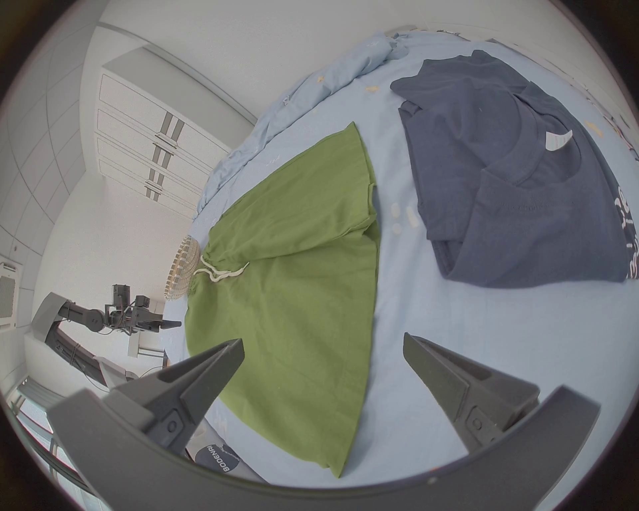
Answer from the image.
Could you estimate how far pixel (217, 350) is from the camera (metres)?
Around 0.070m.

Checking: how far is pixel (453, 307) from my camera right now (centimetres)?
The camera is 10.5cm from pixel (453, 307).

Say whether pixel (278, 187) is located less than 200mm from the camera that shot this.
No.

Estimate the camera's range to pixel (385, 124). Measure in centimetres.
Estimated at 22.5cm.

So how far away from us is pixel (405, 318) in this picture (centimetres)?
Roughly 12.6cm.

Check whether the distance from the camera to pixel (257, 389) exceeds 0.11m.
Yes.

